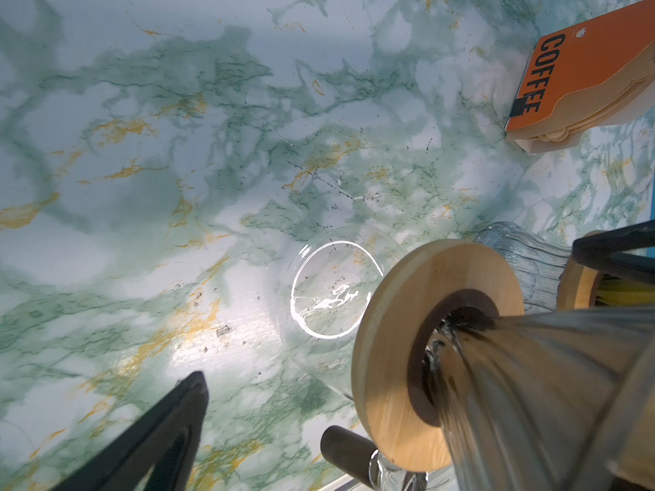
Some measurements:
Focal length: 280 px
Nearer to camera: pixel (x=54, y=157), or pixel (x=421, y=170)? Pixel (x=54, y=157)
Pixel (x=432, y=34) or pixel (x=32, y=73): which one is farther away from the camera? Pixel (x=432, y=34)
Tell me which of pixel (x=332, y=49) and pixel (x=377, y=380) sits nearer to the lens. Pixel (x=377, y=380)
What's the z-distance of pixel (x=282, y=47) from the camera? About 18.9 centimeters
